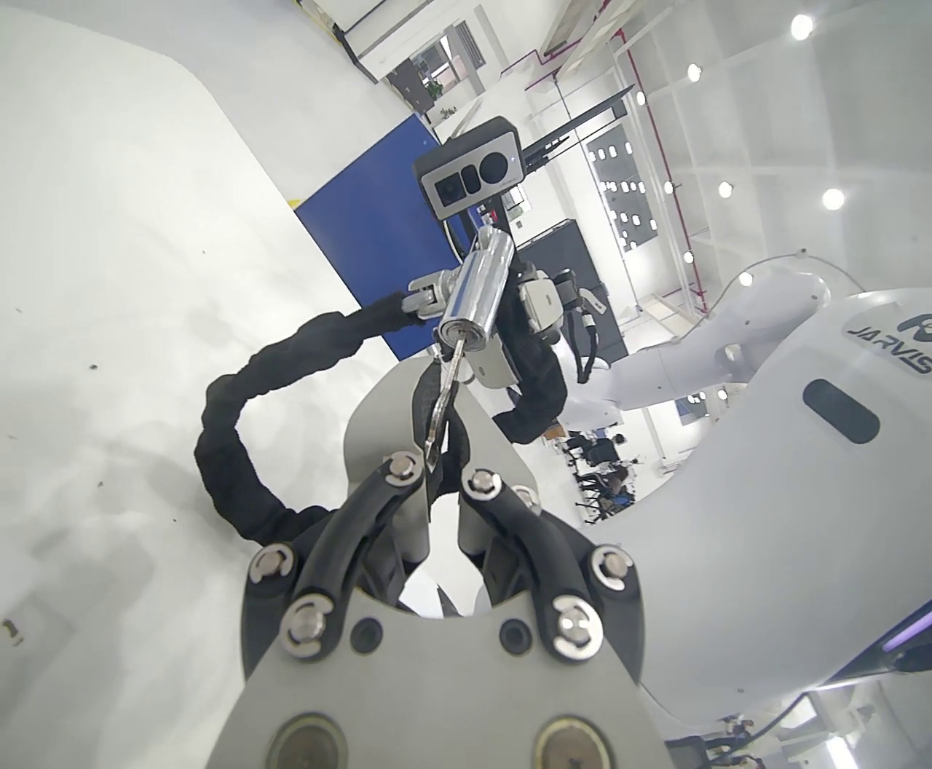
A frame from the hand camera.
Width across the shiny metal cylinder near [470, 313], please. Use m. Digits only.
0.018
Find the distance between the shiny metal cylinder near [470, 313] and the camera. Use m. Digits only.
0.125
